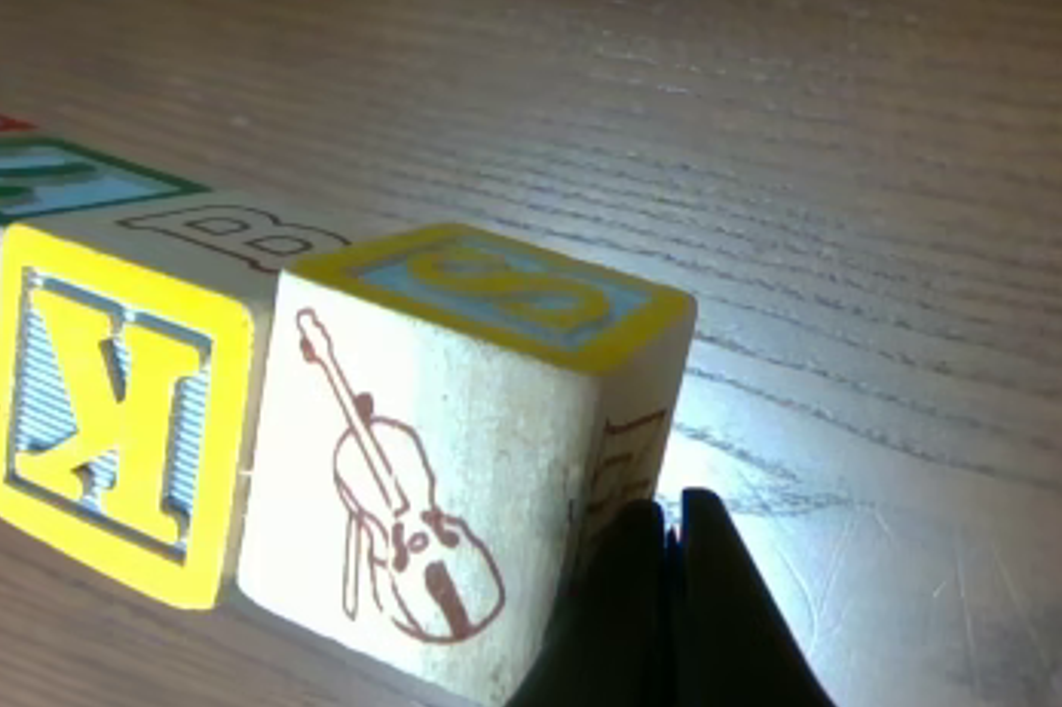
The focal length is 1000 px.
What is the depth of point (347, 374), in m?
0.084
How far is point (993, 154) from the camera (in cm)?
20.0
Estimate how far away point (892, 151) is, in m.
0.205
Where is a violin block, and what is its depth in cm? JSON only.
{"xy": [478, 356], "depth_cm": 8.0}
